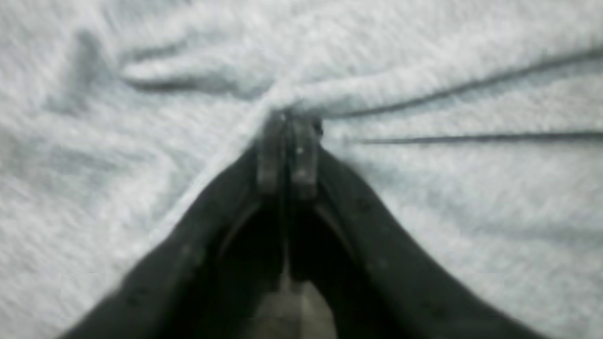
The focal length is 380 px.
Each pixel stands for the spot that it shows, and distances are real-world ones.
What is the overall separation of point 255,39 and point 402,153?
60 mm

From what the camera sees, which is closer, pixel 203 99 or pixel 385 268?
pixel 385 268

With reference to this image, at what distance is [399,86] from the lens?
0.387 feet

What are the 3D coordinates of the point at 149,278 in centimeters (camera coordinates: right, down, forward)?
(-2.6, 1.9, 6.4)

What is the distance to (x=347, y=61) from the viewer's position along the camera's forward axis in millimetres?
118

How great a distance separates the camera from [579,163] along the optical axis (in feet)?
0.401

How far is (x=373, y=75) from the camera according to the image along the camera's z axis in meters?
0.118

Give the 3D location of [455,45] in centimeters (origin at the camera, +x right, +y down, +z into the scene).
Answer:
(4.8, -3.8, 11.8)

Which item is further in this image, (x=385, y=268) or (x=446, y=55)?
(x=446, y=55)

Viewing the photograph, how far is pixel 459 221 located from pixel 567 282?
0.135 feet

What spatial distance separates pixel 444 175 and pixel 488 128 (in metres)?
0.020

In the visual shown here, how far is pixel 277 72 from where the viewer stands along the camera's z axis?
121 mm

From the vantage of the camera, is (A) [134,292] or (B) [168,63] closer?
(A) [134,292]

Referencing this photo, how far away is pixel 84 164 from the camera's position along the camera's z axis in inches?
4.86

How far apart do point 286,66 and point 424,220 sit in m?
0.067

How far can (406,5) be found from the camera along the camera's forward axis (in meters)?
0.118

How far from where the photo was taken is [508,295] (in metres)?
0.124
